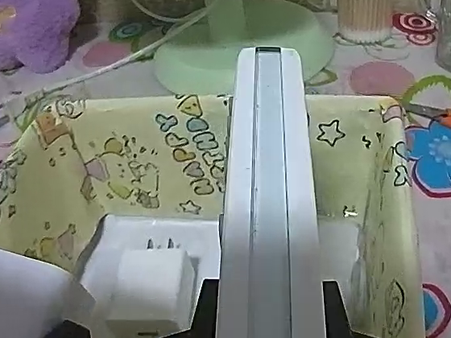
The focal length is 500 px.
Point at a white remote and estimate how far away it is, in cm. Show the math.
Location: (269, 231)
Endpoints: (220, 272), (321, 272)
Size in pixels = 321 − 220 = 101 px
True size ≈ 2.0 cm
Depth = focal length × true size ÷ size in pixels = 500 × 2.0 ÷ 101 = 9.9 cm
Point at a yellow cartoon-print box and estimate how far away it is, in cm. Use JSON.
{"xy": [393, 135], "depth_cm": 21.8}
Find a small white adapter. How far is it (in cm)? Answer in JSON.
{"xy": [151, 286], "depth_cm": 24.7}
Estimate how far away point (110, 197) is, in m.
0.300
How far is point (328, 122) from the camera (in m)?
0.246
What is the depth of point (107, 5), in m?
0.557
